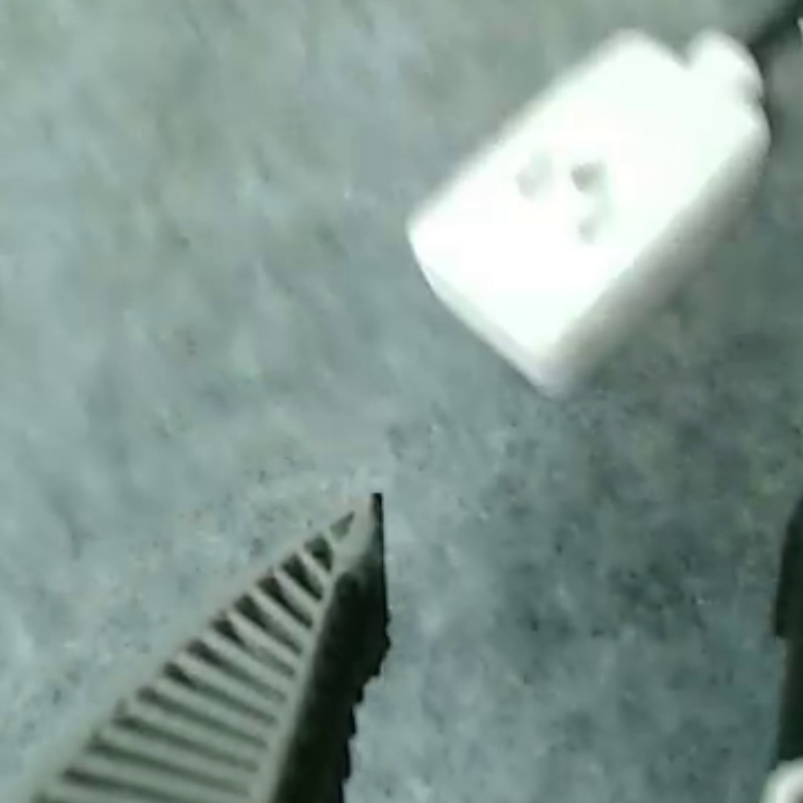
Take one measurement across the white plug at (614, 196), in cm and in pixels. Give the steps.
True size ≈ 3.4 cm
Edge pixels: (526, 108), (687, 269)
Apparent size = sqrt((687 - 526)^2 + (269 - 108)^2) = 228 px
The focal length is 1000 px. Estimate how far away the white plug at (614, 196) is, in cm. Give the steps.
Depth = focal length * true size / apparent size = 1000 * 3.4 / 228 = 14.9 cm
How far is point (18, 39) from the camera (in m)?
0.202
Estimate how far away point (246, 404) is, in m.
0.170
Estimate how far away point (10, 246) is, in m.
0.190
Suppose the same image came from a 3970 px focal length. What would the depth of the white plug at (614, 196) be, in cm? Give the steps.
Depth = focal length * true size / apparent size = 3970 * 3.4 / 228 = 59.2 cm
